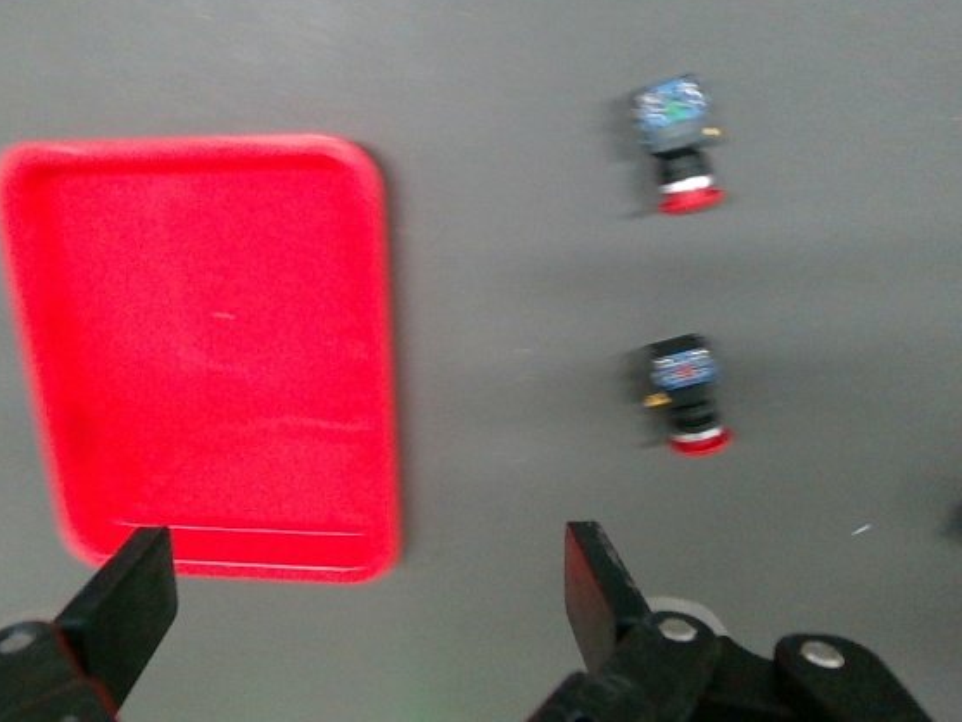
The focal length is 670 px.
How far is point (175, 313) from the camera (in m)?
0.486
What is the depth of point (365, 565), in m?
0.514
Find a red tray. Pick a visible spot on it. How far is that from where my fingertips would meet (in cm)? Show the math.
Where the fingertips would meet: at (372, 568), depth ≈ 16.4 cm
Red tray: at (204, 342), depth ≈ 48.9 cm
Ahead = object depth − fingertip depth = 48.9 − 16.4 = 32.5 cm
Right of the fingertips ≈ -14.3 cm
Down from the fingertips ≈ -4.2 cm
Straight-line distance = √(ahead² + right² + down²) = √(32.5² + (-14.3)² + (-4.2)²) = 35.8 cm
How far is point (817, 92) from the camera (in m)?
0.398
